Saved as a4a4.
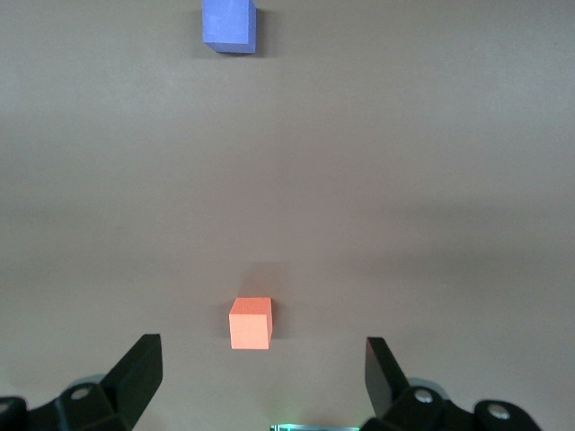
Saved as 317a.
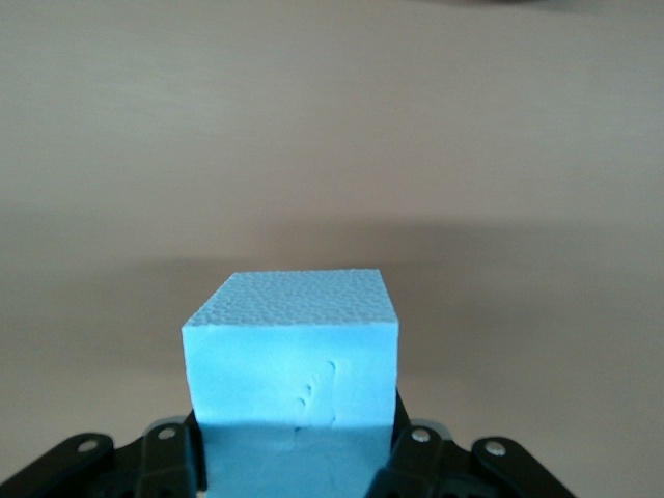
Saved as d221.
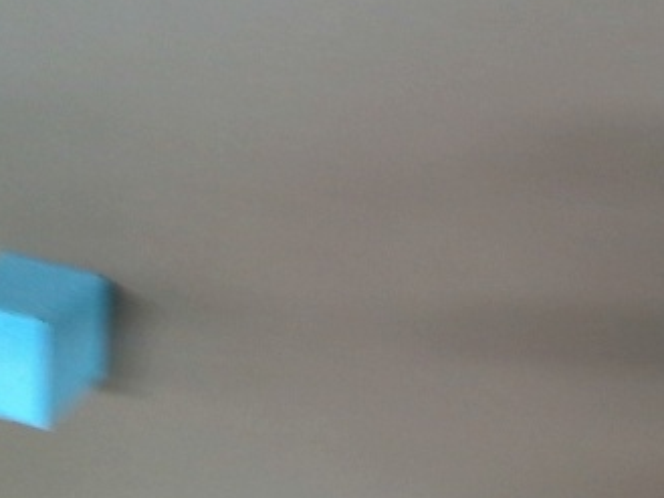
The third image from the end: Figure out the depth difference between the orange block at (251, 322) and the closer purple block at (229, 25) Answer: about 11.2 cm
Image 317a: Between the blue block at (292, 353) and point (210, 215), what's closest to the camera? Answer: the blue block at (292, 353)
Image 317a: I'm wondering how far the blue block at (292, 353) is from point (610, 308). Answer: about 26.2 cm
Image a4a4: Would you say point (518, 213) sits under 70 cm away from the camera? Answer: yes
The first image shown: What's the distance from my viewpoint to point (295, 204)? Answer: about 55.6 cm
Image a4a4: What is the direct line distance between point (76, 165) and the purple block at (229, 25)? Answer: about 33.4 cm
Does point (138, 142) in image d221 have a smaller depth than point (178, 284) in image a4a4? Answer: yes
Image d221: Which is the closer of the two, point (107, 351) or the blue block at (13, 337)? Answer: the blue block at (13, 337)
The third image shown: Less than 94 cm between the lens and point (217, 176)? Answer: yes
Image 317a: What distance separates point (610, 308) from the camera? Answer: about 27.7 cm
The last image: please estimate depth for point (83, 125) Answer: about 42.0 cm
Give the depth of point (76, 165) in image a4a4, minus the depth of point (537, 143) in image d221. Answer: 19.2 cm
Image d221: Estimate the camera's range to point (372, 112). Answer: about 38.0 cm
